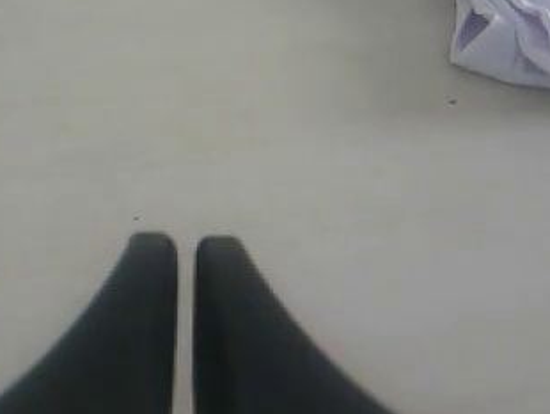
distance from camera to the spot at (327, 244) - 0.37 metres
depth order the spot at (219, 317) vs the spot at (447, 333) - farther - the spot at (447, 333)
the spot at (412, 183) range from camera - 0.40 metres
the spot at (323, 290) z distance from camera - 0.36 metres
